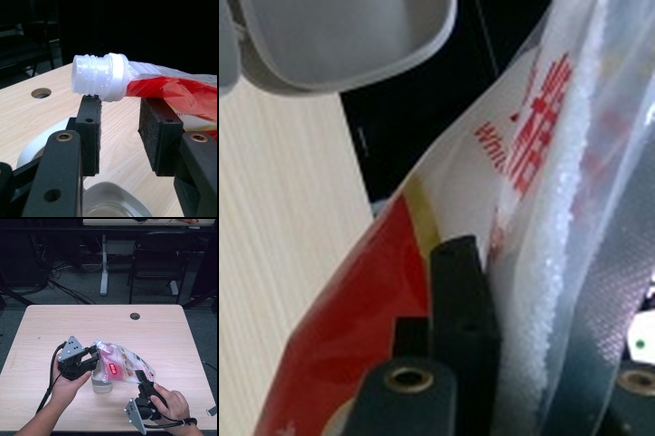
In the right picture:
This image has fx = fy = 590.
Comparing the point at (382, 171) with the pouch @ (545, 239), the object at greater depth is the point at (382, 171).
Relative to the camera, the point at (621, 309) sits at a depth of 72 millimetres.
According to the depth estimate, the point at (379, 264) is 138 millimetres from the camera.
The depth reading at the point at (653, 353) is 1692 millimetres.
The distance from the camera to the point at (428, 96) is 1857 millimetres.
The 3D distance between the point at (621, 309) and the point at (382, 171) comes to 1875 millimetres.
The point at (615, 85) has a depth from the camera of 68 millimetres.
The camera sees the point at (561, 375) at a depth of 74 millimetres.
